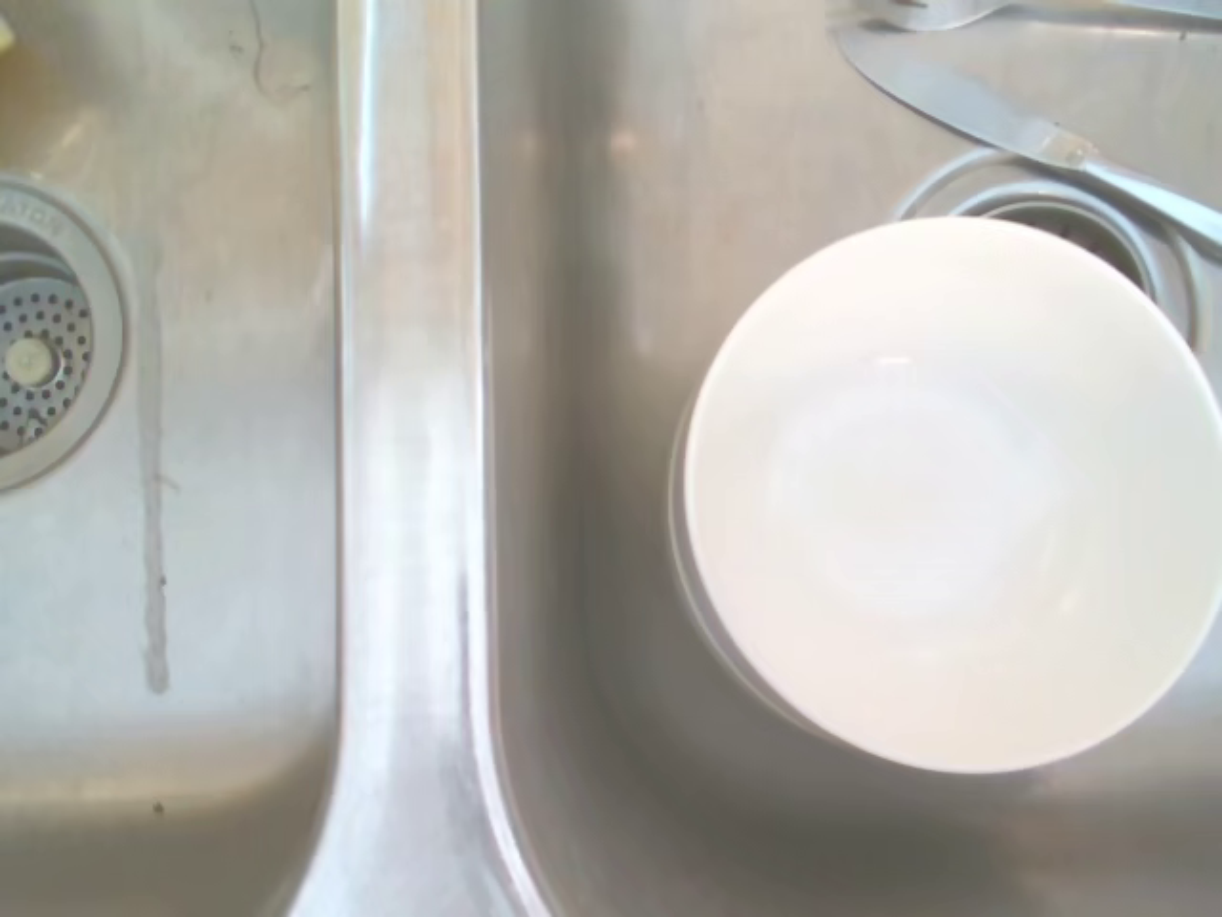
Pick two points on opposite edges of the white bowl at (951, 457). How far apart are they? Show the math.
True size ≈ 14.0 cm
Opposite edges: (951, 218), (951, 770)
Size in pixels = 770 - 218 = 552 px
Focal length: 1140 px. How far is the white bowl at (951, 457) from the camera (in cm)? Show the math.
Depth = focal length · true size / size in pixels = 1140 · 14.0 / 552 = 28.9 cm
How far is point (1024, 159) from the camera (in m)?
0.394
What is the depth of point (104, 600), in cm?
38.5
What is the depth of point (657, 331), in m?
0.391
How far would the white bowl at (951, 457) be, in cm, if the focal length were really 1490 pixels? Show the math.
Depth = focal length · true size / size in pixels = 1490 · 14.0 / 552 = 37.8 cm
